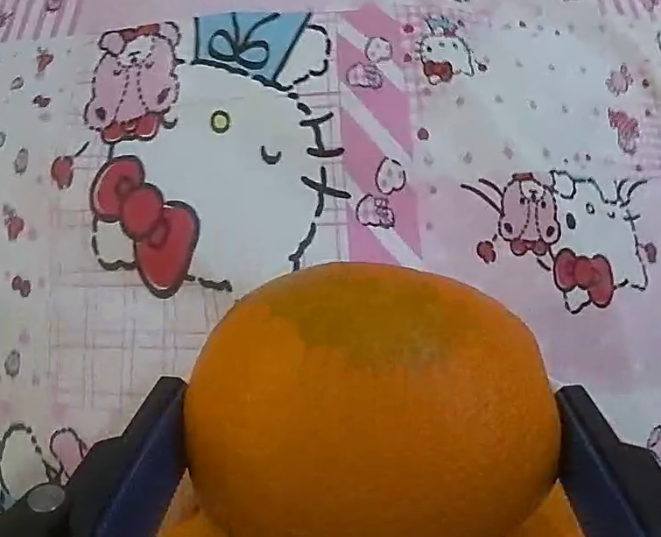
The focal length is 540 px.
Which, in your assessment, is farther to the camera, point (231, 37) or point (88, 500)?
point (231, 37)

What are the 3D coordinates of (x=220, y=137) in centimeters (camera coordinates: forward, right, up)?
(20.4, -4.4, 5.1)

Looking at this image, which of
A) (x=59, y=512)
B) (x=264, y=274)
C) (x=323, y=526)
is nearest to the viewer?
(x=59, y=512)

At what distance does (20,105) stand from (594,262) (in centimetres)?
25.1

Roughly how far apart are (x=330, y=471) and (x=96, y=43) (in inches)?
8.51

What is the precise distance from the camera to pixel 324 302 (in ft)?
0.33

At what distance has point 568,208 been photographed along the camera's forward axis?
0.19 metres

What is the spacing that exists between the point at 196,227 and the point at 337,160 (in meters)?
0.06

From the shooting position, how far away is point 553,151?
195 millimetres

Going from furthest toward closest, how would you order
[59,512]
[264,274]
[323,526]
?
[264,274] → [323,526] → [59,512]

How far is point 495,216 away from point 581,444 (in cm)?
11.5

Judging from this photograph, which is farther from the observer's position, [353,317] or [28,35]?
[28,35]

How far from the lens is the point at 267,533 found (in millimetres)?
95

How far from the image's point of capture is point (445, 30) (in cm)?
21.1

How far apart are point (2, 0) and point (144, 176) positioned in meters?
0.15

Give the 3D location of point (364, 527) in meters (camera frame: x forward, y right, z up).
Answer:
(0.090, 0.006, -0.047)

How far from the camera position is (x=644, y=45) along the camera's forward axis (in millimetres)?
203

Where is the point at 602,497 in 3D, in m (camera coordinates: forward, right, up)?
(0.078, 0.046, -0.040)

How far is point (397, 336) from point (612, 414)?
0.12m

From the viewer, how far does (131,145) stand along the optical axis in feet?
0.67

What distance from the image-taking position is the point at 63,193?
19.9 centimetres

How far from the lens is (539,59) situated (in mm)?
206

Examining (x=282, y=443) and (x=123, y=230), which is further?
(x=123, y=230)
